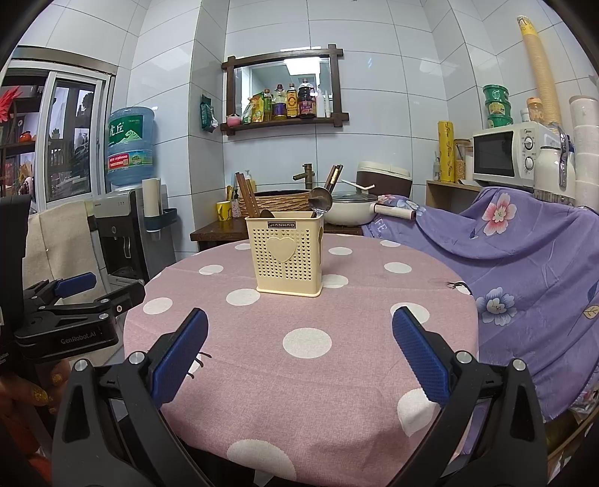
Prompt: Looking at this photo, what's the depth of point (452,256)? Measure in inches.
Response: 26.7in

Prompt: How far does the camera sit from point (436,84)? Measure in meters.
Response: 1.058m

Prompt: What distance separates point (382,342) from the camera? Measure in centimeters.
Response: 29.7cm

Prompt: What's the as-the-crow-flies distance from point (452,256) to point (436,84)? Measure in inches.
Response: 48.0in

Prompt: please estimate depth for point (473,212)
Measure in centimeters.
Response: 72.6cm

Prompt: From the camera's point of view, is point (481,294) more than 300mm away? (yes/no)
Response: yes

